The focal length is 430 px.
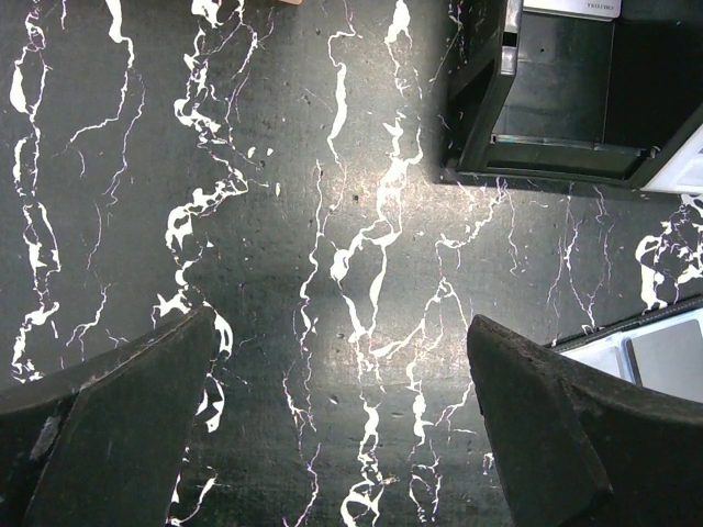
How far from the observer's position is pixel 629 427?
0.063 meters

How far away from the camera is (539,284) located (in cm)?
29.4

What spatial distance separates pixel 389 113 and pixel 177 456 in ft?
0.768

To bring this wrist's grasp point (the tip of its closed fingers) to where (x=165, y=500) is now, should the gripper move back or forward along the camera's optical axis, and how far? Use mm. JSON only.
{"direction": "back", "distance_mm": 38}

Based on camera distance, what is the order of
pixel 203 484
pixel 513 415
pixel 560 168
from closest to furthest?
pixel 513 415
pixel 560 168
pixel 203 484

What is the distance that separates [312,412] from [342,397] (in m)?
0.022

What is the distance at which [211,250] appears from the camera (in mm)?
277

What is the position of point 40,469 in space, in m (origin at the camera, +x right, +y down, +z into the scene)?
(-0.047, 0.031, 0.065)

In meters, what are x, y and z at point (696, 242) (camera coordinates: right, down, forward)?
(0.250, -0.017, 0.301)

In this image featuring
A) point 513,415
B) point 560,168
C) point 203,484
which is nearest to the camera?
point 513,415

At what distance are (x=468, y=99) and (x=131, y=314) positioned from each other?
25.1 centimetres

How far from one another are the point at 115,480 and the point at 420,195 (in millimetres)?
238

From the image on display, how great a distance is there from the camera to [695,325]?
294 millimetres

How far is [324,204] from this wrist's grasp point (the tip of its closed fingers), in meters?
0.144

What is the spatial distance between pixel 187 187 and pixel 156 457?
202mm

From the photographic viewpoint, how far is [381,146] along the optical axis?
0.920 ft

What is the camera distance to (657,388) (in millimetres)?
294

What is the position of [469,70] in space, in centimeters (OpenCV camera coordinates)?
(7.5, -11.6, 25.3)

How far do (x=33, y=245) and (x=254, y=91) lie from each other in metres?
0.170

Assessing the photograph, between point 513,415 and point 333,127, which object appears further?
point 333,127

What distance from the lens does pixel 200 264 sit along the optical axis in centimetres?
27.7

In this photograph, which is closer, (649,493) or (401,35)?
(649,493)

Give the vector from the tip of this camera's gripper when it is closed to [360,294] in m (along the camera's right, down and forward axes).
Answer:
(0.013, 0.000, 0.136)

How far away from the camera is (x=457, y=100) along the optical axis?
278 mm

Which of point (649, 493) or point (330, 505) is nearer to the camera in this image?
point (649, 493)

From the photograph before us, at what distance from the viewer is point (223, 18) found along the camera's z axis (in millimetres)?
268

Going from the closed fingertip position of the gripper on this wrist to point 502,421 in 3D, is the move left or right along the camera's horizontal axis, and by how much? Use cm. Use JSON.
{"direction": "right", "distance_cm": 4.4}
